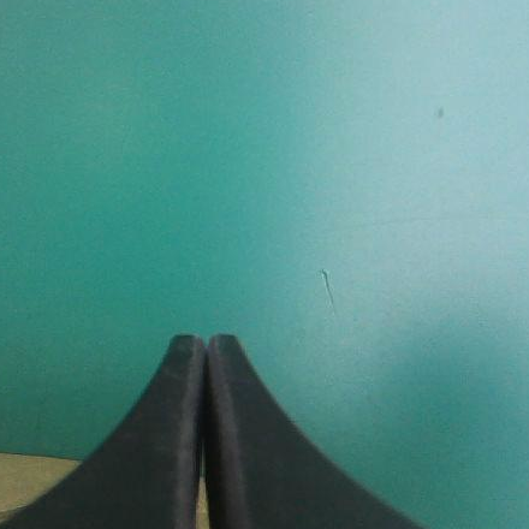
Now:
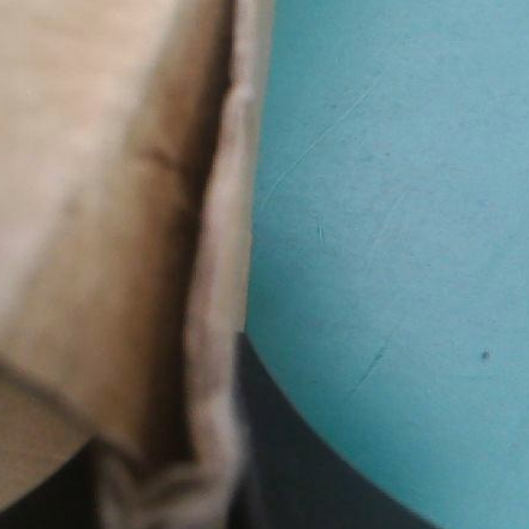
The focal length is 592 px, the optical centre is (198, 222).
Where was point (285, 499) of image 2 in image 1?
on the gripper
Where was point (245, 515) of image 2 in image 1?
on the gripper
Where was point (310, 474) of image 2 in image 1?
on the gripper
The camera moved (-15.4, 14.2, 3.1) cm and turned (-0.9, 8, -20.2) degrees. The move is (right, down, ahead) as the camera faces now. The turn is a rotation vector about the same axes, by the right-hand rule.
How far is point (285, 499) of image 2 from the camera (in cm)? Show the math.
Match in image 1: it moves with the camera, so can't triangulate
Depth ≈ 6.7 cm
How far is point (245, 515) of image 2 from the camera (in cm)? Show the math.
Match in image 1: it moves with the camera, so can't triangulate
Depth ≈ 6.7 cm
